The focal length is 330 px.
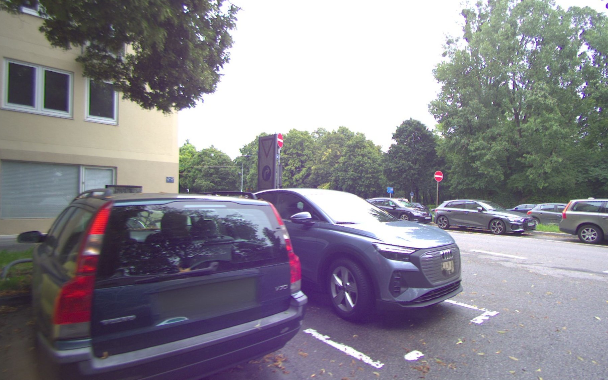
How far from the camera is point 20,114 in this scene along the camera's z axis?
385 inches

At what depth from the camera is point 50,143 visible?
1022 centimetres

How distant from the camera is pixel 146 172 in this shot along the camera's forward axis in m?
12.0

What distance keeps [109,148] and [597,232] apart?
16.6 metres

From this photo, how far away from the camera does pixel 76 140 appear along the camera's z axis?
34.9 ft

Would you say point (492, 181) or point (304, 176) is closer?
point (492, 181)

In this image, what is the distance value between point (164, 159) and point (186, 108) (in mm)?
5468

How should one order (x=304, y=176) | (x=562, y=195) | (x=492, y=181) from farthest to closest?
(x=304, y=176) > (x=492, y=181) > (x=562, y=195)

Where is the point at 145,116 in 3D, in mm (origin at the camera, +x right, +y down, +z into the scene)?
(-5641, -2526, 11946)

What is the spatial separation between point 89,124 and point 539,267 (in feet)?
43.1

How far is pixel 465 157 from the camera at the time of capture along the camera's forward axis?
150 feet

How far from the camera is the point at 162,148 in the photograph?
1231cm

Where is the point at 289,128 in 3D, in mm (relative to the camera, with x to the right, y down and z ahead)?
(-3483, -14168, 79593)

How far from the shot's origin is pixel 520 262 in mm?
7681

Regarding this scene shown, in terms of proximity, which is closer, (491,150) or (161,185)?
(161,185)

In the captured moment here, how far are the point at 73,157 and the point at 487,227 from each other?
51.2 ft

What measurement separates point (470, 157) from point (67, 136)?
46981 mm

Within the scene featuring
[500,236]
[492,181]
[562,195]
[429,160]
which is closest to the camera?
[500,236]

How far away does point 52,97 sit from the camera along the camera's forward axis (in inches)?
528

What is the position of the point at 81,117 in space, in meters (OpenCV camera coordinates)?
(-7.12, -2.22, 10.72)

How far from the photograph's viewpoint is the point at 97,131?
11.0 meters

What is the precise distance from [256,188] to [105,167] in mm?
6010
